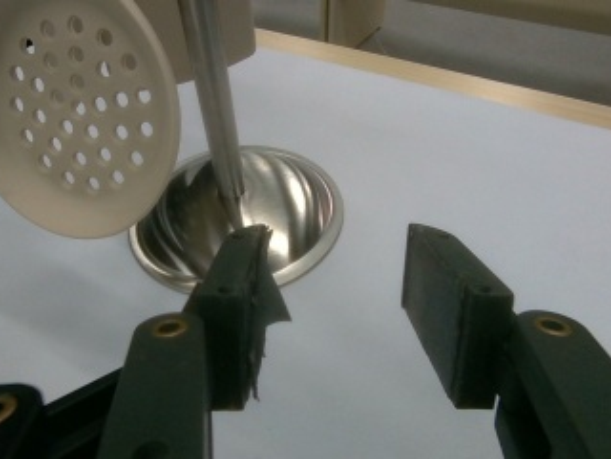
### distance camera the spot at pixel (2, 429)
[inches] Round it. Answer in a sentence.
That's 2 in.

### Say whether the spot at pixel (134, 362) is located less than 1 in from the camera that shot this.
no

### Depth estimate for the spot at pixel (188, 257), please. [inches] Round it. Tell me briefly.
10 in, roughly.

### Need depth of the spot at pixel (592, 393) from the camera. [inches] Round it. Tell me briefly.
About 2 in.

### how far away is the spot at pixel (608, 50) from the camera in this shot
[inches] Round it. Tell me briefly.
75 in or so.

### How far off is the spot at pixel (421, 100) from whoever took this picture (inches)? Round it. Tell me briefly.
Around 16 in.

